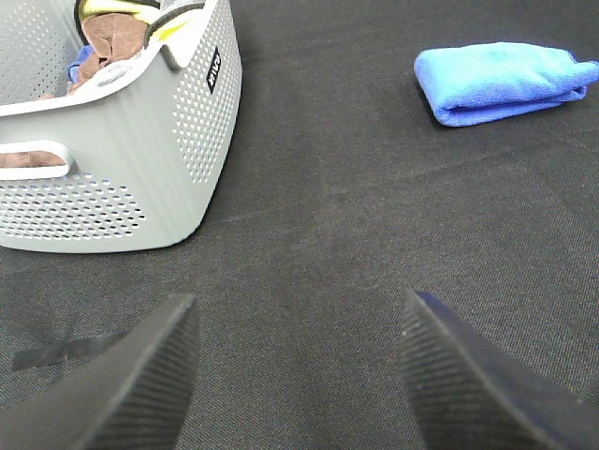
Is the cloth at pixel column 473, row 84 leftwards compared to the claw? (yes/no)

No

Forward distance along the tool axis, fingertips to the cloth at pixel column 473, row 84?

15.5in

